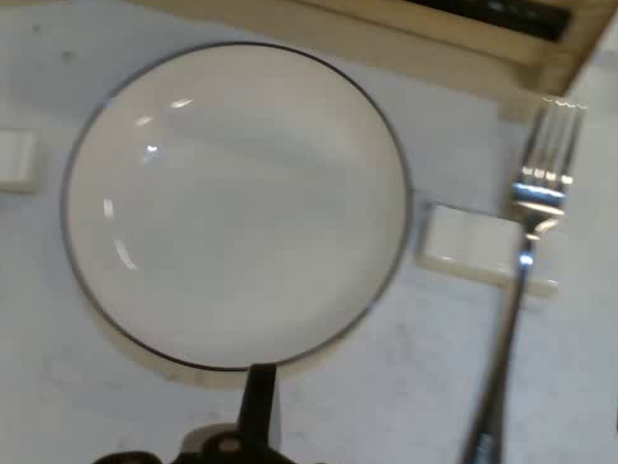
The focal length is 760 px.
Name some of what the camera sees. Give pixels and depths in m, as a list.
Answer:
- plate [236, 206]: 0.430 m
- fork [519, 289]: 0.407 m

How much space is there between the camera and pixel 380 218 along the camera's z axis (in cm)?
42.0

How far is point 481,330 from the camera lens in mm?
407

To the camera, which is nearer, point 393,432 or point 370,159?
point 393,432

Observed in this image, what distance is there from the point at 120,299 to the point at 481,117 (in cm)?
22.7

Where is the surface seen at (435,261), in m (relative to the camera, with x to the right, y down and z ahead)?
(0.068, 0.016, 0.410)

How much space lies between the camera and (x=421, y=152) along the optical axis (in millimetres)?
440

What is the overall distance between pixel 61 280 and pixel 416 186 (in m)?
0.204

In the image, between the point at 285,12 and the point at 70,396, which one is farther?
the point at 285,12

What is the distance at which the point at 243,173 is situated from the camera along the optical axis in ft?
1.431

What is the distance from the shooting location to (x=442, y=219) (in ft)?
1.355

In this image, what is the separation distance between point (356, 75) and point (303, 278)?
0.129 m

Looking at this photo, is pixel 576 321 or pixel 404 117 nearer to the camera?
pixel 576 321

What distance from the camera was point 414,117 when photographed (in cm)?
44.7

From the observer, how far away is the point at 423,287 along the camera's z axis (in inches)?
16.36

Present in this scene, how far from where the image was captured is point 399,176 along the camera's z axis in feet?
1.380

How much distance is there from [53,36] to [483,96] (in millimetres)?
260

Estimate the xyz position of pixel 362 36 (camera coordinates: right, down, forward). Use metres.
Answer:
(0.032, -0.118, 0.464)
